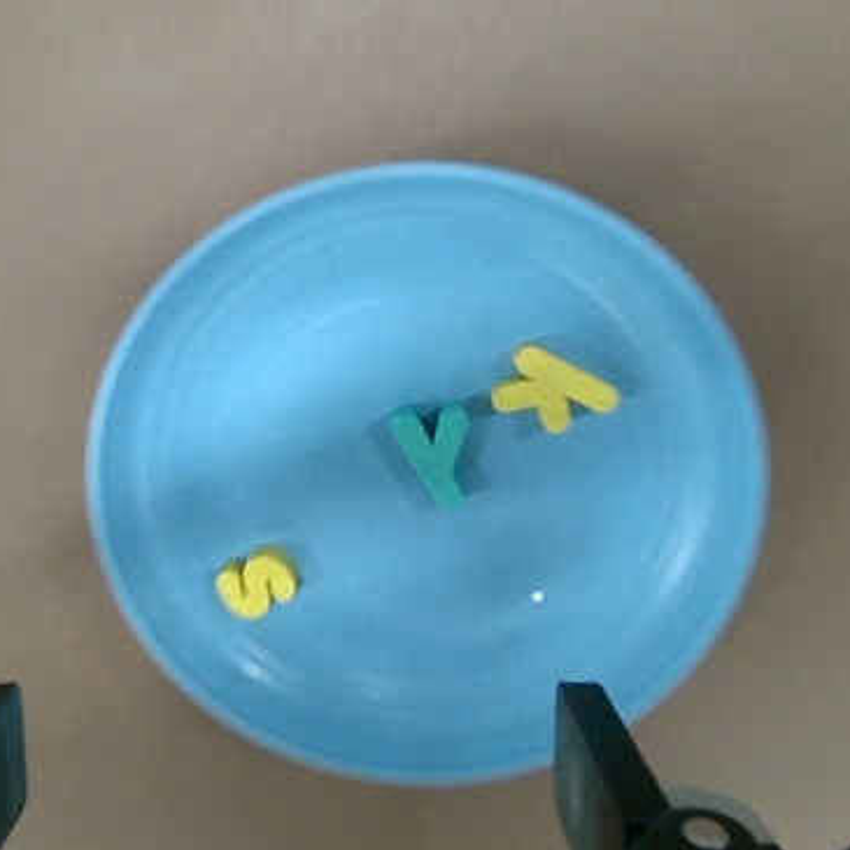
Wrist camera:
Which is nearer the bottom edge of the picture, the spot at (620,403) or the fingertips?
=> The fingertips.
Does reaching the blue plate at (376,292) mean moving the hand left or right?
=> Right.
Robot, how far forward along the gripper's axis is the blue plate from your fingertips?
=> About 110 millimetres.
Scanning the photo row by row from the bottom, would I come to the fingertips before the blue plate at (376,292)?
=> Yes.
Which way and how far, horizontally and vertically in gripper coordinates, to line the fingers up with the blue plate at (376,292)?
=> Right: 18 millimetres / up: 73 millimetres.
